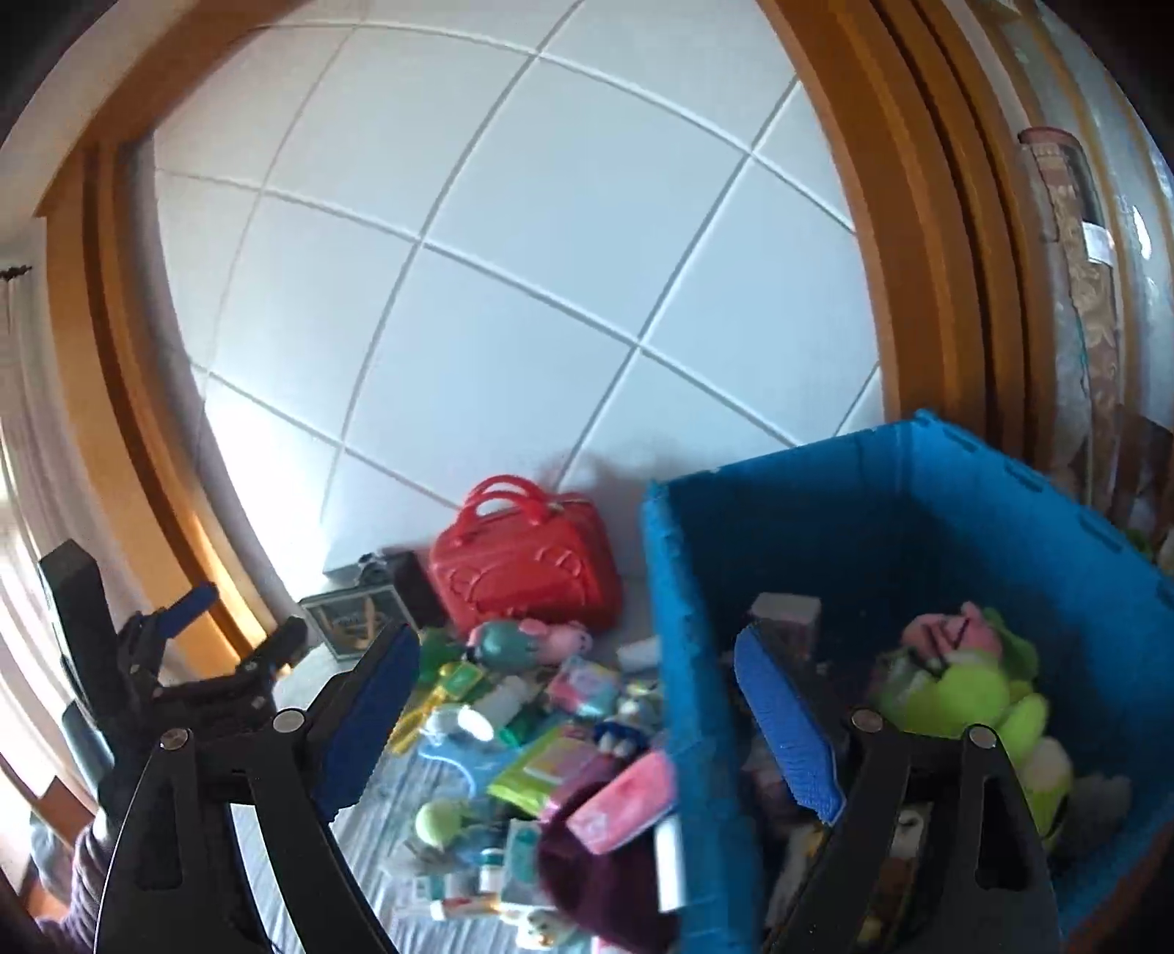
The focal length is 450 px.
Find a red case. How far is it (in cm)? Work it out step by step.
Pixel: (536, 558)
Edges: (430, 553), (611, 554)
Apparent size = sqrt((611 - 430)^2 + (554 - 553)^2) = 181 px
Actual size ≈ 29.6 cm
Distance from the camera = focal length * actual size / apparent size = 450 * 29.6 / 181 = 73.6 cm
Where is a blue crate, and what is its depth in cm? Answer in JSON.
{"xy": [899, 521], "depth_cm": 52.4}
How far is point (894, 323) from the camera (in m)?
0.57
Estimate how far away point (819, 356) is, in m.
0.71
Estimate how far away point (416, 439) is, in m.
0.80
